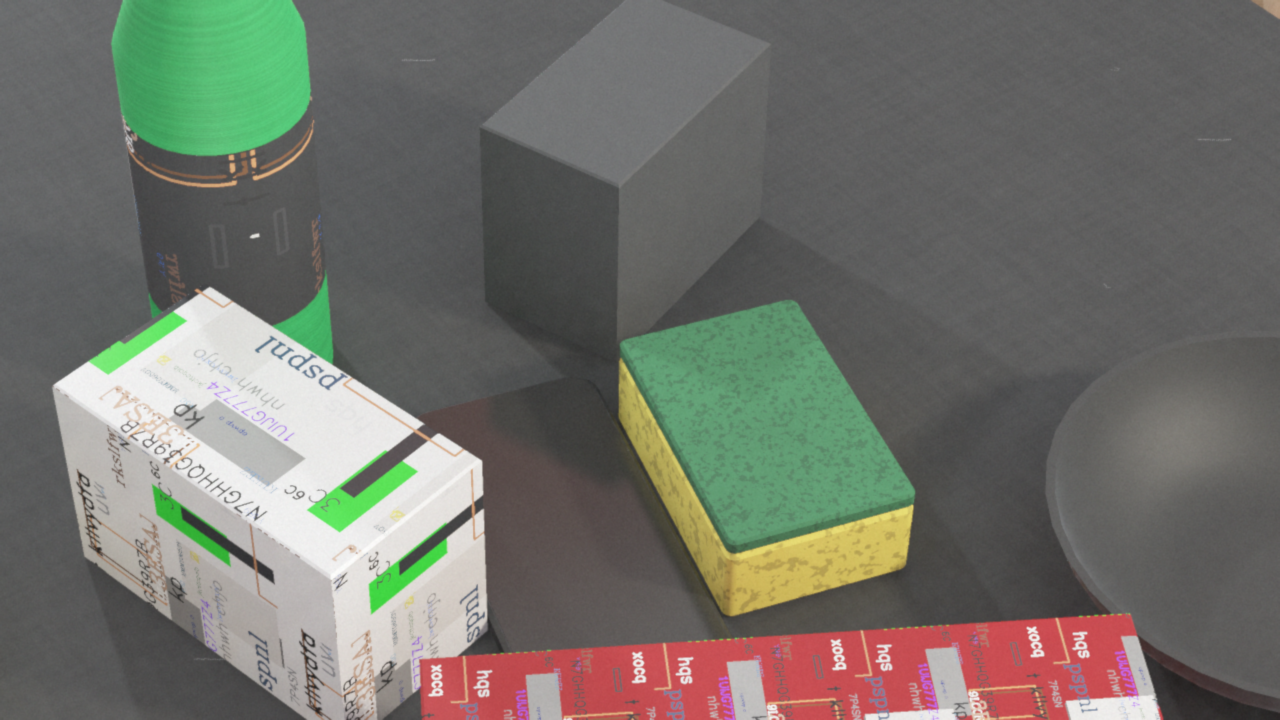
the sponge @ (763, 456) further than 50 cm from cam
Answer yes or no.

Yes

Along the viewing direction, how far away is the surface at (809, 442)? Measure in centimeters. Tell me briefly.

That's 83.0 cm.

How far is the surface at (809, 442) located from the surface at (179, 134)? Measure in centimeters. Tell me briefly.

The distance is about 22.0 cm.

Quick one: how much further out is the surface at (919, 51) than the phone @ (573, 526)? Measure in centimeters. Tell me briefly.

About 20.4 cm.

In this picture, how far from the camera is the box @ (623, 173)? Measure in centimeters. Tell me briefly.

About 85.7 cm from the camera.

